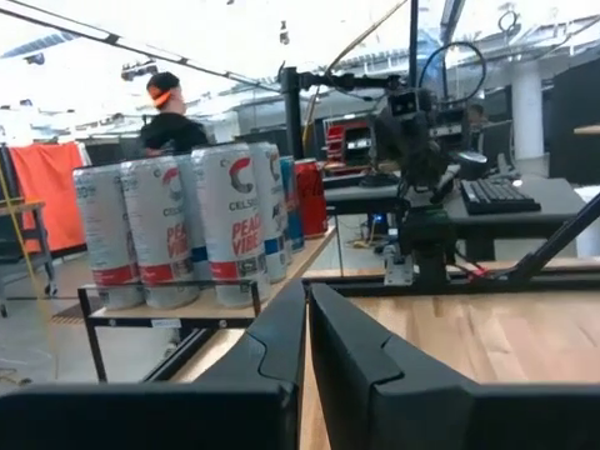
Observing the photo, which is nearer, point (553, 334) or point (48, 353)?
point (553, 334)

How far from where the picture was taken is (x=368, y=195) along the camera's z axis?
1147 millimetres

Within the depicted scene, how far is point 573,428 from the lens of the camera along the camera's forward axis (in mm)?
37

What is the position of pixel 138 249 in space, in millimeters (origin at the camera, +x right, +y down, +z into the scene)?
(-164, 25, 397)

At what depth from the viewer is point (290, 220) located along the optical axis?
0.57m

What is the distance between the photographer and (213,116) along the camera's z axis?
5.06 metres

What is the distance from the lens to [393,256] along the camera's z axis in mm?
910

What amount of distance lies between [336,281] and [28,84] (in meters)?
5.15

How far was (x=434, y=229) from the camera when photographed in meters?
0.72

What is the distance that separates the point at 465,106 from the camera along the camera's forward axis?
56.5 cm

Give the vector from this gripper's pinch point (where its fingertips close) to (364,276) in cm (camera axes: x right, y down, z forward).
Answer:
(12.5, 8.4, 71.2)

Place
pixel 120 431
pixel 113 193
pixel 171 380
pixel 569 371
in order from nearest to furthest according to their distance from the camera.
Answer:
pixel 120 431, pixel 113 193, pixel 569 371, pixel 171 380

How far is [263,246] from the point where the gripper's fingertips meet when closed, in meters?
0.29

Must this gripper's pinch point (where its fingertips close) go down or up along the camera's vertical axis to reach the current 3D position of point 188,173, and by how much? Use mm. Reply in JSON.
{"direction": "up", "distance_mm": 76}

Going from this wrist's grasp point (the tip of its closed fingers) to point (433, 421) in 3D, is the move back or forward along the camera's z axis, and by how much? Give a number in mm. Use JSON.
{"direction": "back", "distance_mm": 67}

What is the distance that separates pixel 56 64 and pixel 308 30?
298.5cm

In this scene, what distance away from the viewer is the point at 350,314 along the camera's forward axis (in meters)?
0.09

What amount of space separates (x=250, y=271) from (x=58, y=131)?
17.429 feet

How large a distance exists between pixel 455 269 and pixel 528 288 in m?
0.13

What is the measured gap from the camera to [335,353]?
77 mm

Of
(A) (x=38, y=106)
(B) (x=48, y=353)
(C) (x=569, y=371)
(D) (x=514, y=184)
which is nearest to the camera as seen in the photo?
(C) (x=569, y=371)

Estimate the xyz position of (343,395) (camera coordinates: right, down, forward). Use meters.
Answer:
(0.008, 0.031, 0.074)

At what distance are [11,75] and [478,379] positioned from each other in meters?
5.50

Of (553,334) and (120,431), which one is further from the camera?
(553,334)

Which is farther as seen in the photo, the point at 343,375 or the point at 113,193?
the point at 113,193

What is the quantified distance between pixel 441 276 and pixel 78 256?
548.6cm

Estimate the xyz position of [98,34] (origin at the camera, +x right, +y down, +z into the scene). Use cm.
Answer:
(-175.8, -166.0, 339.1)
